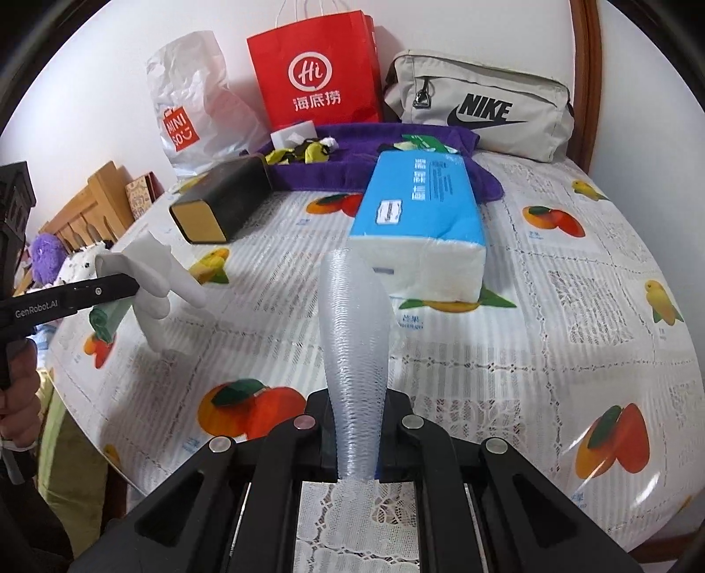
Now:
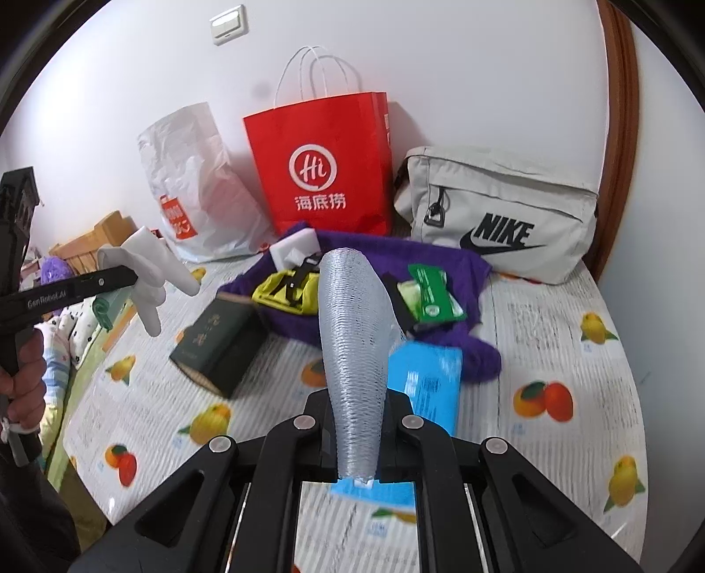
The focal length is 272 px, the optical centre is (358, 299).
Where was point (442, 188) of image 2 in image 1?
[426, 78]
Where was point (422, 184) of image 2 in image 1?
[409, 78]
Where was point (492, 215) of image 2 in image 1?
[473, 95]
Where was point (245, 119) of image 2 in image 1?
[248, 40]
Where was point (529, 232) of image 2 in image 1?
[508, 109]
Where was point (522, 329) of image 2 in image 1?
[516, 178]
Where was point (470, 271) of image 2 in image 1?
[460, 138]
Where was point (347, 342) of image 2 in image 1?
moved
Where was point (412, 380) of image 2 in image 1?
[419, 163]
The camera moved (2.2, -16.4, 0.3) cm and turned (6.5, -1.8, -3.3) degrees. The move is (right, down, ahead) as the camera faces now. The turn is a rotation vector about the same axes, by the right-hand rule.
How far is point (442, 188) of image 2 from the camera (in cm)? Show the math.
In image 1: (426, 78)
Lens distortion: too large to triangulate
Depth ≈ 37.8 cm
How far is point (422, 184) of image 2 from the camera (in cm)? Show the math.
In image 1: (409, 78)
Lens distortion: too large to triangulate
Depth ≈ 39.8 cm
